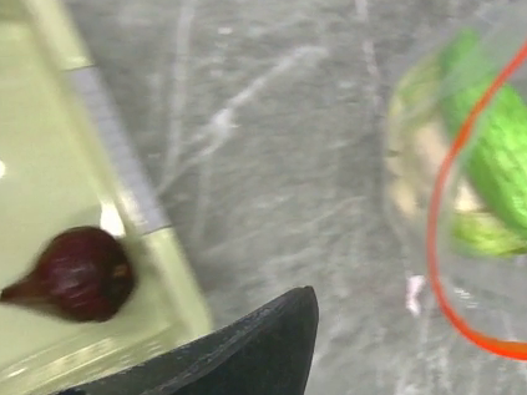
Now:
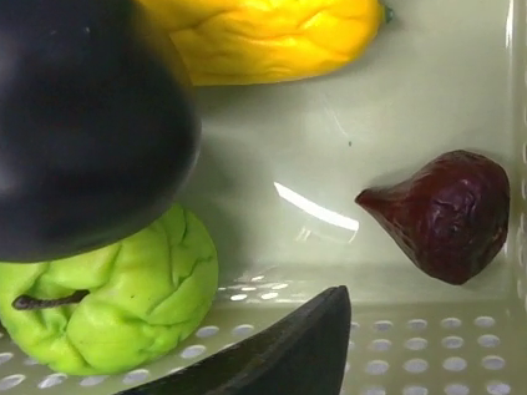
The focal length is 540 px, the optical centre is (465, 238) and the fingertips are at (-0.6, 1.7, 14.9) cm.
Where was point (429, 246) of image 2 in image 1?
[69, 302]
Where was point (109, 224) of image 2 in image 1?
out of view
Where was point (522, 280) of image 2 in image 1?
[175, 304]
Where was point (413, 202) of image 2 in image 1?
[39, 278]
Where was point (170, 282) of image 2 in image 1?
out of view
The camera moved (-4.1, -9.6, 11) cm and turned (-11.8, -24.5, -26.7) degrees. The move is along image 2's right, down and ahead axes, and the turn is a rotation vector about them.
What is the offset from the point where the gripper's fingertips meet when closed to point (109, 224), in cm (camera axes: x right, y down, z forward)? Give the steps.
Match in image 1: out of view, so can't triangulate
Depth ≈ 13.0 cm
Right of the camera = (x − centre x) × depth / focal length = (109 − 465) × 13.0 / 540 = -8.6 cm
Down from the camera = (y − centre y) × depth / focal length = (224 − 238) × 13.0 / 540 = -0.3 cm
From the fingertips = (right, down, depth) − fingertips = (-8.6, -0.3, 13.0) − (-0.6, 1.7, 14.9) = (-8.0, -2.0, -1.9) cm
Between the fingers? no
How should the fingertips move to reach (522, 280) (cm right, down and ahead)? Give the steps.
Match in image 1: (175, 304)
Lens distortion: small
With the camera's turn undone = (175, 304) rotated by (11.8, 24.5, 26.7) degrees = (447, 120)
Parallax in y = 120 − 280 = -160 px
Pixels from centre = 120 − 238 = -118 px
Depth = (focal length × move down − pixels from centre × move ahead) / parallax = (540 × (-9.6) − (-118) × 11) / (-160) = (-5184 − (-1298)) / (-160) = -3886 / (-160) = 24.3 cm
Right of the camera = (x − centre x) × depth / focal length = (522 − 465) × 24.3 / 540 = 2.6 cm
Down from the camera = (y − centre y) × depth / focal length = (280 − 238) × 24.3 / 540 = 1.9 cm
From the fingertips = (right, down, depth) − fingertips = (2.6, 1.9, 24.3) − (-0.6, 1.7, 14.9) = (3.2, 0.2, 9.4) cm
Between the fingers? no
